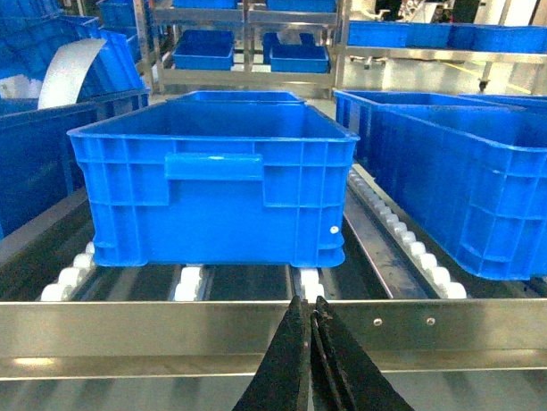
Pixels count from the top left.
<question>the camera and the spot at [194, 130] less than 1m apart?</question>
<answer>yes</answer>
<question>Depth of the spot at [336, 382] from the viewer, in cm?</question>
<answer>around 7.8cm</answer>
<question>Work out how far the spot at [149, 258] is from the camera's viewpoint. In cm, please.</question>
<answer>around 44.3cm</answer>
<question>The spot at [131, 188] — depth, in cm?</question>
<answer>around 39.7cm</answer>
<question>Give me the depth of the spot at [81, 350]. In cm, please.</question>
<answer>around 36.2cm</answer>
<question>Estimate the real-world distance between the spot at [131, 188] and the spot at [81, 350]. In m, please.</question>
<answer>around 0.173m</answer>
